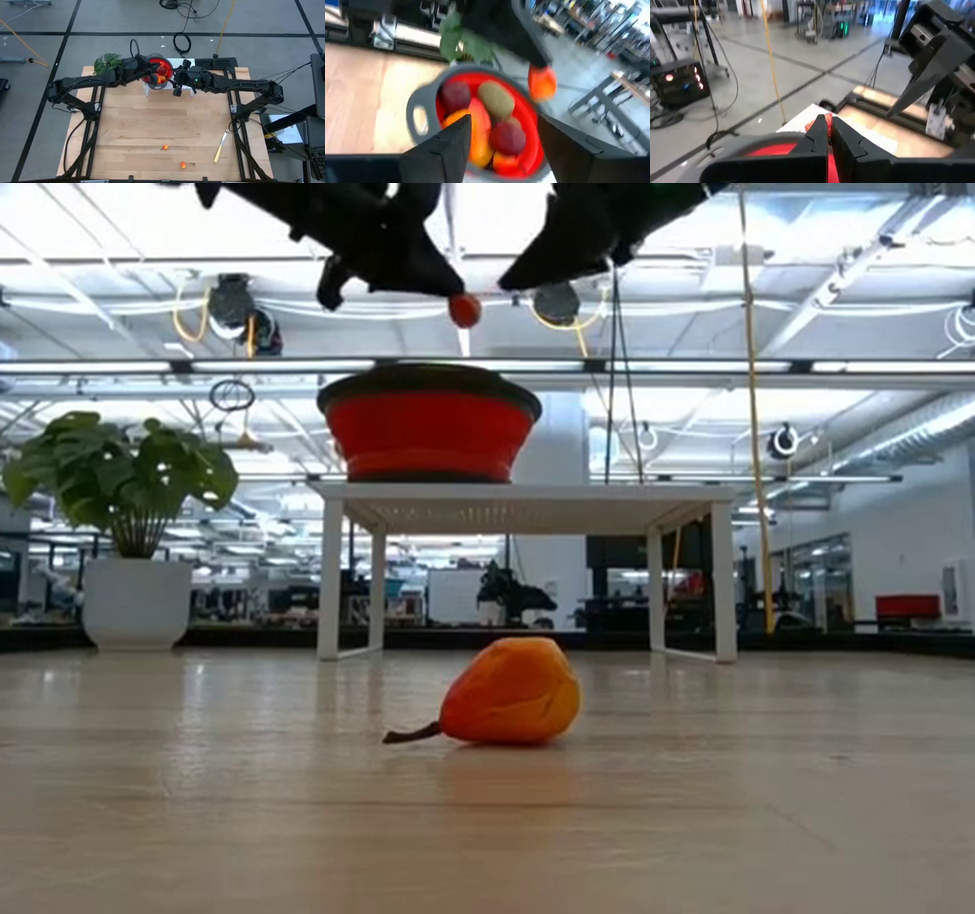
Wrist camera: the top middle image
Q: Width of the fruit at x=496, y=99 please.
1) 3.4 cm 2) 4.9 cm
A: 2
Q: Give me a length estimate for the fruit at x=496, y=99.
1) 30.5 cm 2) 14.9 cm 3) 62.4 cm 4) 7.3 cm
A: 4
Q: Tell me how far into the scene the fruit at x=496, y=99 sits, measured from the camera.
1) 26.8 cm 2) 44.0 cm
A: 1
